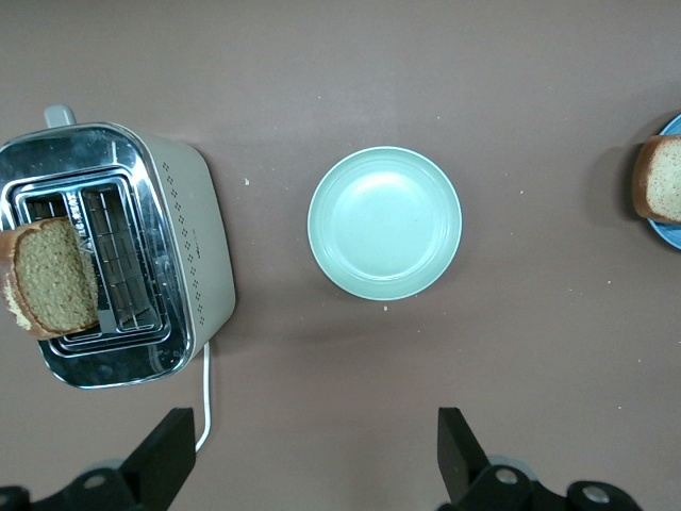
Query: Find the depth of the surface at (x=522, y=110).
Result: Its depth is about 527 millimeters.
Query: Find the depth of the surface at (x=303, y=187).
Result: Its depth is about 545 millimeters.
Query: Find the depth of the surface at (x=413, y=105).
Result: Its depth is about 527 millimeters.
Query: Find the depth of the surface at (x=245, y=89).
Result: Its depth is about 524 millimeters.
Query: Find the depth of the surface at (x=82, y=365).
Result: Its depth is about 394 millimeters.
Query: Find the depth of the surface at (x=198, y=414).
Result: Its depth is about 600 millimeters.
